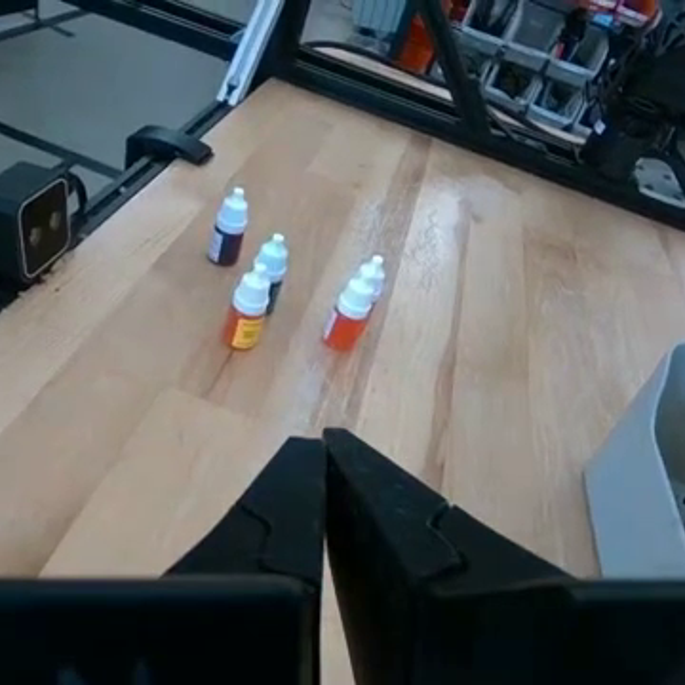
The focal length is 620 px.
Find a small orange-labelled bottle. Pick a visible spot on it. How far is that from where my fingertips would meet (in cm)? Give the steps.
Where the fingertips would meet: at (324, 454), depth ≈ 10.9 cm
Small orange-labelled bottle: at (349, 314), depth ≈ 33.3 cm
Forward = object depth − fingertip depth = 33.3 − 10.9 = 22.4 cm
Right of the fingertips ≈ 3.5 cm
Down from the fingertips ≈ -3.6 cm
Straight-line distance = √(forward² + right² + down²) = √(22.4² + 3.5² + (-3.6)²) = 23.0 cm
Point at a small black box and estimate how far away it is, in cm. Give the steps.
Location: (19, 202)
Opposite edges: (17, 286), (25, 162)
Span in pixels = √((25 − 17)² + (286 − 162)²) = 124 px
True span ≈ 6.2 cm
Depth = focal length × true span ÷ span in pixels = 620 × 6.2 ÷ 124 = 31.0 cm
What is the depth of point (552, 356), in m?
0.396
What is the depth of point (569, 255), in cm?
50.6
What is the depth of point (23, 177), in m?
0.305
